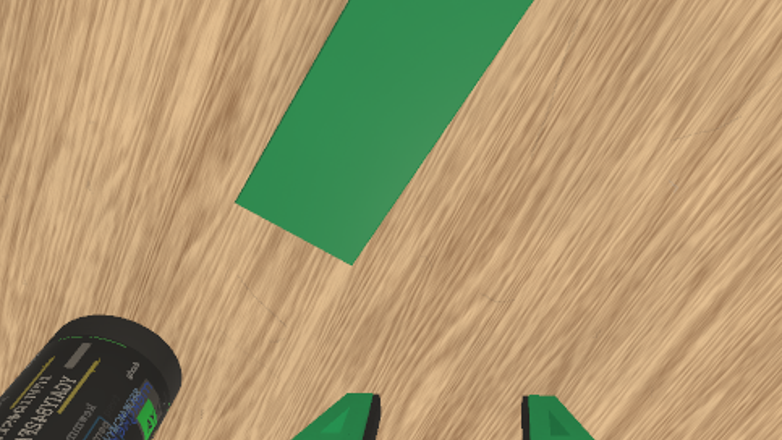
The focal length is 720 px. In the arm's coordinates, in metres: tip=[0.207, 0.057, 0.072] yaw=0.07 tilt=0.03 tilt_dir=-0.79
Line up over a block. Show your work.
Block: pixel (407, 49)
Going straight down, the gripper lands at: (472, 105)
Gap right in the image ≈ -0.019 m
Gap up in the image ≈ 0.035 m
Image right, in the arm's axes = (cos(yaw), sin(yaw)) = (cos(0.07), sin(0.07)) = (0.998, 0.070)
Image up, in the arm's axes = (-sin(yaw), cos(yaw)) = (-0.070, 0.998)
Move = gap right × image right + gap up × image up = -0.019 × (0.998, 0.070) + 0.035 × (-0.070, 0.998) = (-0.021, 0.034) m
Goal = tip + move = (0.207, 0.057) + (-0.021, 0.034) = (0.186, 0.091) m
Distance to move = √((-0.021)² + 0.034²) = 0.040 m
Already lined up (within 0.02 m)? 0.040 ≥ 0.02, so no
